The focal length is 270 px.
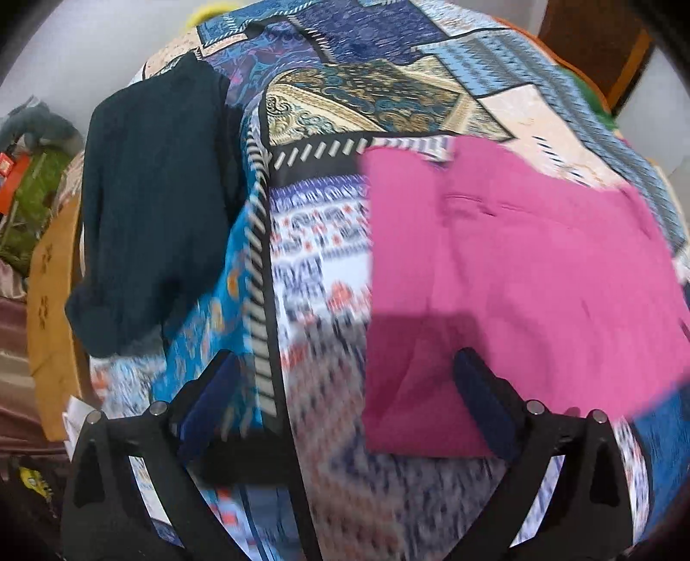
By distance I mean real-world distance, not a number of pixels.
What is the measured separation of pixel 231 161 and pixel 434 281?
5.81 inches

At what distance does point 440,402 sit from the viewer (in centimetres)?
9.4

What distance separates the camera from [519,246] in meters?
0.116

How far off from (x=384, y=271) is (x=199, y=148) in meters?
0.150

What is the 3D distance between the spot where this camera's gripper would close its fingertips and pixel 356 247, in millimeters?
57

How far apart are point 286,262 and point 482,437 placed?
13.4cm

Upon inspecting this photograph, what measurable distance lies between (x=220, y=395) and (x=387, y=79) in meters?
0.289

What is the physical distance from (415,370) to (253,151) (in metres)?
0.161

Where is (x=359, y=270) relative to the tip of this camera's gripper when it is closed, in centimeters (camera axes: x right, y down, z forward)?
(0.8, -3.9, 1.4)

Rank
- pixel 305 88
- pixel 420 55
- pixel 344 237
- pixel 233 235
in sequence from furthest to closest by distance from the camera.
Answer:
pixel 420 55, pixel 305 88, pixel 344 237, pixel 233 235

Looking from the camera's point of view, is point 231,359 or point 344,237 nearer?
point 231,359

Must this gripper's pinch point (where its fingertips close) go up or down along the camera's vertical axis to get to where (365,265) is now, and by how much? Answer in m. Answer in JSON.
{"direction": "up", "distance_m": 0.042}

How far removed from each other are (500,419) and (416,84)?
31.8 centimetres

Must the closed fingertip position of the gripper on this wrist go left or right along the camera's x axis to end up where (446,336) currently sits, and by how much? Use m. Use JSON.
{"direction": "right", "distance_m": 0.045}

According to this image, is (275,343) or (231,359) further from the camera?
(275,343)

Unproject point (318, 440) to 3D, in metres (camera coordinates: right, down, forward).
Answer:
(-0.012, 0.069, 0.098)

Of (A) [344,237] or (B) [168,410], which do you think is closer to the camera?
(B) [168,410]

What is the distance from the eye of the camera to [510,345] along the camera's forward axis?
3.90 inches

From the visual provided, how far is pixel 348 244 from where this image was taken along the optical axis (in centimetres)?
15.3

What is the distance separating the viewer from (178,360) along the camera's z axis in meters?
0.186

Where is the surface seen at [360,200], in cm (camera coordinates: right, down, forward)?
(0.9, -5.0, 16.4)

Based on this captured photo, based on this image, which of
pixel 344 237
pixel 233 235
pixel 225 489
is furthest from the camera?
pixel 344 237

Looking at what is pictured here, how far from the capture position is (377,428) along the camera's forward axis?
0.316 feet

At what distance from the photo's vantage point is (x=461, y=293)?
115mm

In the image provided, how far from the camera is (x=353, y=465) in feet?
0.295

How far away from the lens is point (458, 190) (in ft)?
0.447

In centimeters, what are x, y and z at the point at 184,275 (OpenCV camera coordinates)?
(-9.6, -0.2, 13.8)
